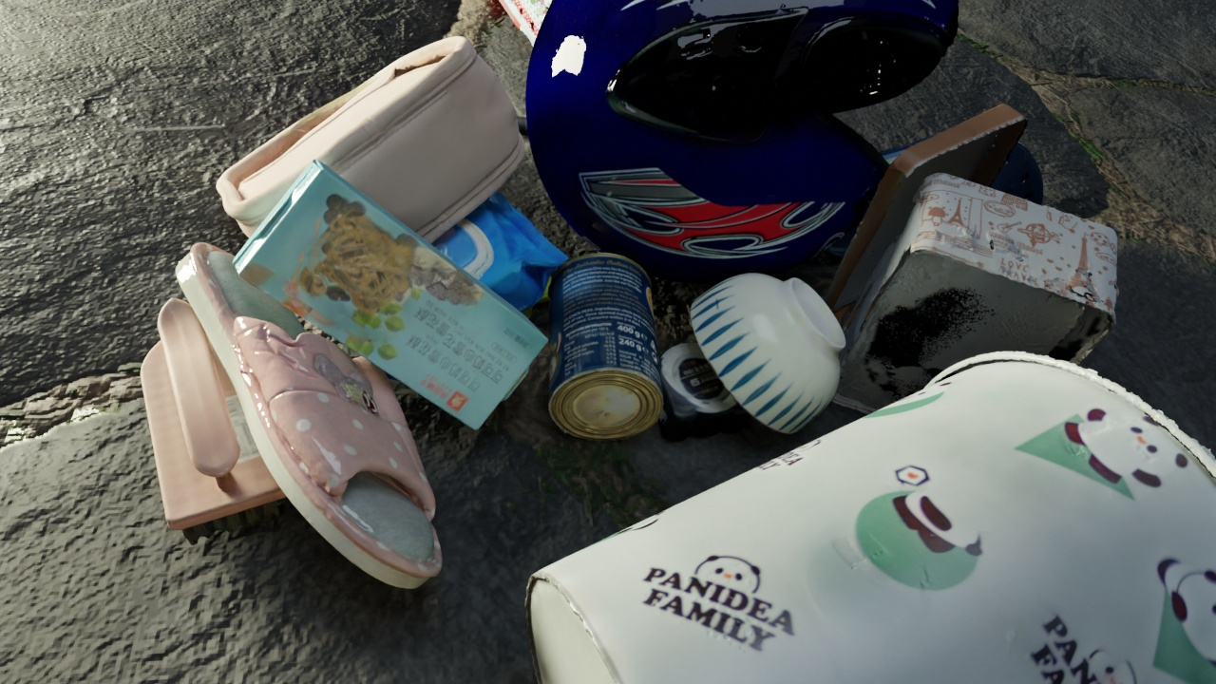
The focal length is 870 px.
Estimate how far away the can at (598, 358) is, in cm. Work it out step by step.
Edge pixels: (605, 252), (605, 440)
Real size across the view ≈ 12.8 cm
Apparent size = 440 - 252 = 188 px
Depth = focal length × real size / apparent size = 870 × 12.8 / 188 = 59.2 cm
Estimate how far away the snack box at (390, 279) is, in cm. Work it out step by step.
Edge pixels: (271, 211), (513, 392)
Real size across the view ≈ 18.0 cm
Apparent size = √((513 - 271)² + (392 - 211)²) = 302 px
Depth = focal length × real size / apparent size = 870 × 18.0 / 302 = 51.9 cm
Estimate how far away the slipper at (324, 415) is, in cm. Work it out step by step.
Edge pixels: (231, 254), (396, 587)
Real size across the view ≈ 21.5 cm
Apparent size = √((396 - 231)² + (587 - 254)²) = 372 px
Depth = focal length × real size / apparent size = 870 × 21.5 / 372 = 50.3 cm
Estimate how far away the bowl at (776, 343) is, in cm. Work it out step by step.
Edge pixels: (723, 280), (821, 411)
Real size across the view ≈ 11.3 cm
Apparent size = √((821 - 723)² + (411 - 280)²) = 164 px
Depth = focal length × real size / apparent size = 870 × 11.3 / 164 = 59.9 cm
